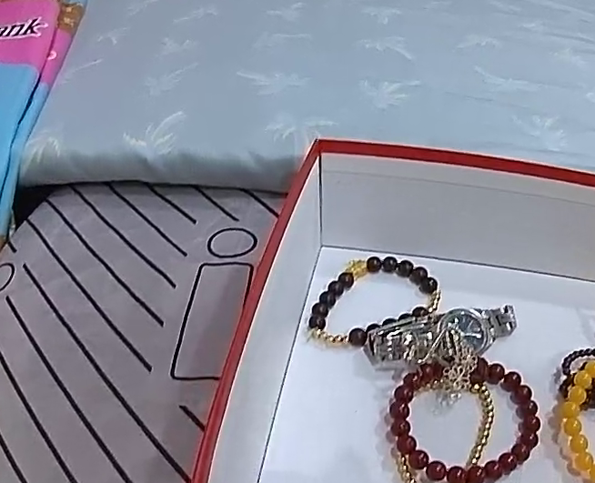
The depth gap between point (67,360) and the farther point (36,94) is 142 millimetres.
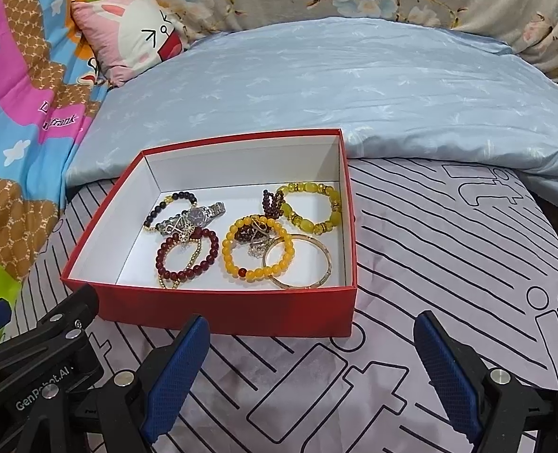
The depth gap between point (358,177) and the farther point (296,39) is 435 millimetres.
